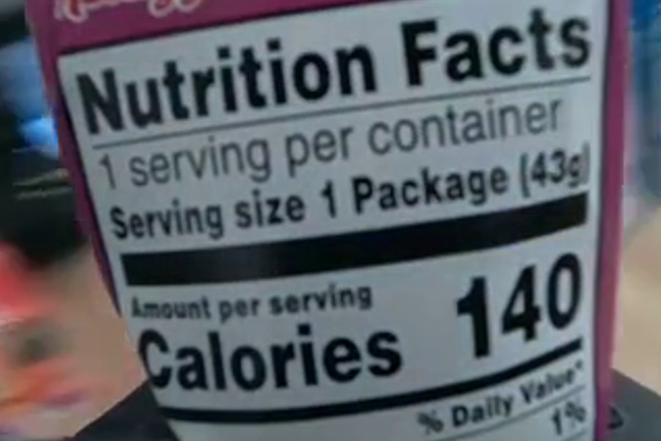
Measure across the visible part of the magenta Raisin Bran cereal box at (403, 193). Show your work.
Real size ≈ 4.9 cm
Opposite edges: (79, 198), (620, 191)
Size in pixels = √((620 - 79)² + (198 - 191)²) = 541 px
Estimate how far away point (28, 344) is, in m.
0.359
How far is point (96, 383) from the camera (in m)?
0.409
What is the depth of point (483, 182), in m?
0.055
